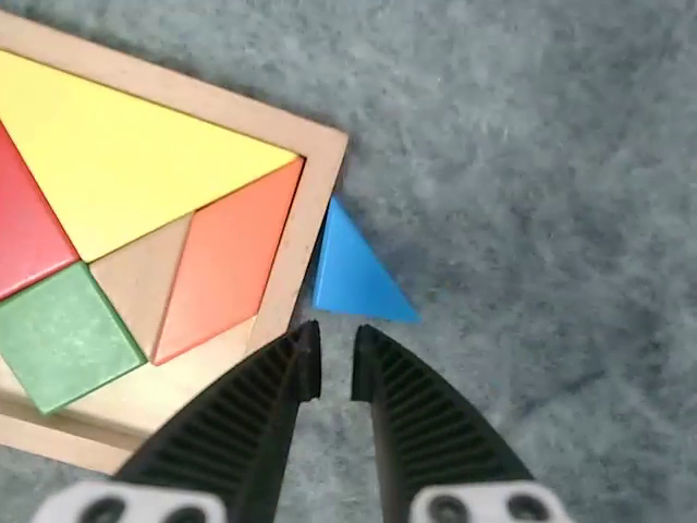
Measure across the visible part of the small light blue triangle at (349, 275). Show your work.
True size: about 2.4 cm
Endpoints: (312, 302), (376, 257)
Size in pixels = sqrt((376 - 312)^2 + (302 - 257)^2) = 78 px
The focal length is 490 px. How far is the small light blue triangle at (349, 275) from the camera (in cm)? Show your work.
Depth = focal length * true size / size in pixels = 490 * 2.4 / 78 = 15.1 cm
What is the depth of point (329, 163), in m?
0.143
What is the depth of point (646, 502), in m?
0.171
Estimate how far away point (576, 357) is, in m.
0.163
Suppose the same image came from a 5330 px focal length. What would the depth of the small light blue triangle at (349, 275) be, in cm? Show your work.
Depth = focal length * true size / size in pixels = 5330 * 2.4 / 78 = 164.0 cm
